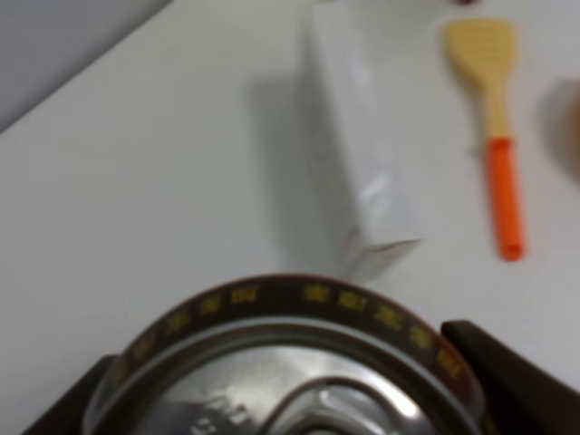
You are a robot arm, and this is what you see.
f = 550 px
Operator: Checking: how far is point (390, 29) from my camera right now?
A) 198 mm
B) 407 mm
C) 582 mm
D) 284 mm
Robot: B) 407 mm
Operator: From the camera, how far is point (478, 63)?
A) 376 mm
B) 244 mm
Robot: A) 376 mm
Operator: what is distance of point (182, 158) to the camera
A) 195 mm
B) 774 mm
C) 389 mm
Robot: C) 389 mm
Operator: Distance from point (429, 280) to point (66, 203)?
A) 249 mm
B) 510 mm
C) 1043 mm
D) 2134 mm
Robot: A) 249 mm
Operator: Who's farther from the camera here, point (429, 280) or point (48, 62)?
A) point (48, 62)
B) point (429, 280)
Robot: A) point (48, 62)
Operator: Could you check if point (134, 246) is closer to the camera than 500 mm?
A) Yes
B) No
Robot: A) Yes
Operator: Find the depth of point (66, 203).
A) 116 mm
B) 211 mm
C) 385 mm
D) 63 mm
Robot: C) 385 mm
